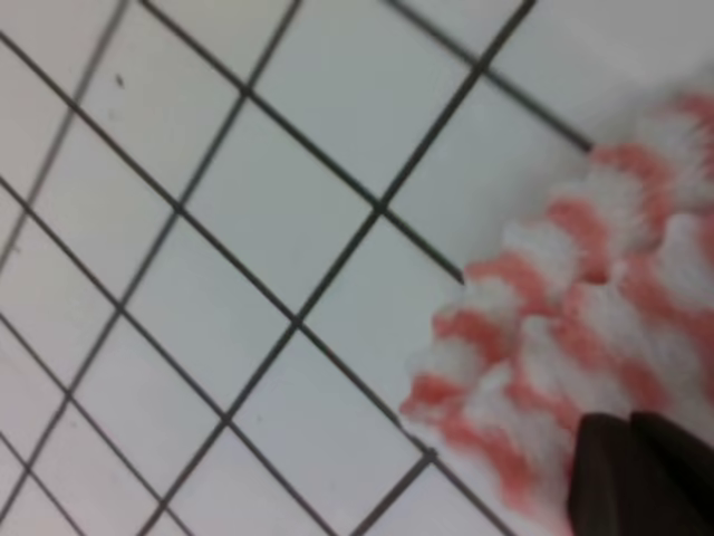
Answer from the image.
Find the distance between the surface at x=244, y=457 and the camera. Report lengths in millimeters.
182
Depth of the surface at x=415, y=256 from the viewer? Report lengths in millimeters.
147
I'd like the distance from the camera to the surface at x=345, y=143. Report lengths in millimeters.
149
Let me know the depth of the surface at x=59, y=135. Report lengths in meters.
0.186
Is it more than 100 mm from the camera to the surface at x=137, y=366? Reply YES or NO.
YES
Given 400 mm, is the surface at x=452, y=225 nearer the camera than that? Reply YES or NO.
YES
